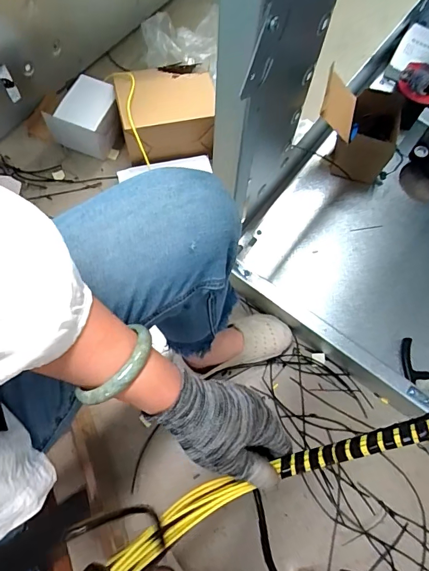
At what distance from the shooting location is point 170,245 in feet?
1.138

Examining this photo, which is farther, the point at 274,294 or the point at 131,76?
the point at 131,76

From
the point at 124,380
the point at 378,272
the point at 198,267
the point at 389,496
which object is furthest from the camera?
the point at 378,272

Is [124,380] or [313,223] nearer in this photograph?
[124,380]

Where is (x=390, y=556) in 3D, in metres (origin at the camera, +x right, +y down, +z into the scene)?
(0.283, 0.436, 0.659)

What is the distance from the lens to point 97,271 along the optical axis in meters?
0.347

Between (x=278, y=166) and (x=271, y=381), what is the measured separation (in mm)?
413

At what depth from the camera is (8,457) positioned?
0.329 meters

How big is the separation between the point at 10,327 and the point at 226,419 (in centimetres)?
17.6

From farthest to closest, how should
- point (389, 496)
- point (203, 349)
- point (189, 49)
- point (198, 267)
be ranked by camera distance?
point (189, 49)
point (389, 496)
point (203, 349)
point (198, 267)

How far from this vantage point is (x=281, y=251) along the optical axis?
88.0cm

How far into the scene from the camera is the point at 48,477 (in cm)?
36.4

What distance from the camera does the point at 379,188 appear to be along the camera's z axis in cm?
89.2

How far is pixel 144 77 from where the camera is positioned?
2.959ft

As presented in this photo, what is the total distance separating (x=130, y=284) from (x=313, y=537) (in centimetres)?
56.2

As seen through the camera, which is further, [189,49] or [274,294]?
[189,49]

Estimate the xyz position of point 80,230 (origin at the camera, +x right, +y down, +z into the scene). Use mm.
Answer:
(-116, -47, 353)

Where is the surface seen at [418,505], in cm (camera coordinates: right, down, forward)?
(34.6, 37.4, 69.5)

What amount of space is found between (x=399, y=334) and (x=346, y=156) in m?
0.368

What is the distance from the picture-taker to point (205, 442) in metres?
0.325

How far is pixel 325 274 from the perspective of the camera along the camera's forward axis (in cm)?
81.8

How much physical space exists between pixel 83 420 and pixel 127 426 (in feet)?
0.255

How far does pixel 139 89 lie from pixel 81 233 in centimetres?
61.3
